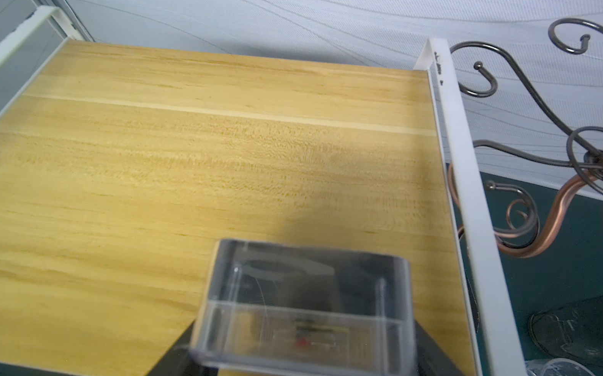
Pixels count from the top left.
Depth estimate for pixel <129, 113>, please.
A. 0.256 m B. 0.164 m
B. 0.164 m
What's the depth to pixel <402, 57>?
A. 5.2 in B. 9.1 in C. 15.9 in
C. 15.9 in
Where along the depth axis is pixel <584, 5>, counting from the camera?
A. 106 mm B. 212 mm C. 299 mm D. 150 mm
C. 299 mm
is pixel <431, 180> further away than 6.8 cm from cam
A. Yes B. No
A. Yes
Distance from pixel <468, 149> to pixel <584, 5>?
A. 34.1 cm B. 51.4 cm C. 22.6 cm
A. 34.1 cm
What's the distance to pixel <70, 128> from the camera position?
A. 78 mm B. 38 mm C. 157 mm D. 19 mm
C. 157 mm
